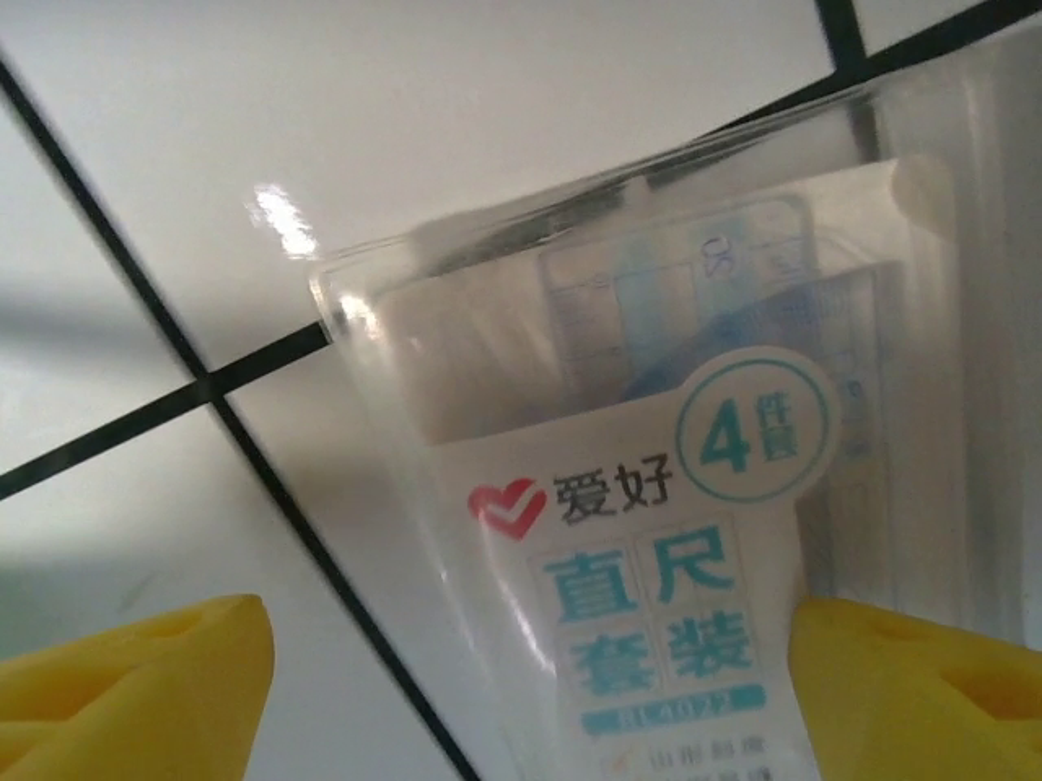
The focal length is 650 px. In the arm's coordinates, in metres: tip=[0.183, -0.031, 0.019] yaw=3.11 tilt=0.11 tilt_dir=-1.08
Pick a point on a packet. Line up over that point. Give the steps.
Packet: at (652, 539)
Where the gripper would land: (531, 573)
Offset right in the picture ~ 0.019 m
Offset up in the picture ~ 0.008 m
Picture right, in the arm's axes = (cos(yaw), sin(yaw)) = (cos(3.11), sin(3.11)) = (-1.000, 0.032)
Picture up, in the arm's axes = (-sin(yaw), cos(yaw)) = (-0.032, -1.000)
Move = offset right * picture right + offset up * picture up = 0.019 * (-1.000, 0.032) + 0.008 * (-0.032, -1.000) = (-0.019, -0.007) m
New position = tip + move = (0.183, -0.031) + (-0.019, -0.007) = (0.164, -0.038) m
Distance to move = sqrt((-0.019)**2 + (-0.007)**2) = 0.02025 m
Lined up before the move (within 0.02 m)? 0.02025 >= 0.02, so no
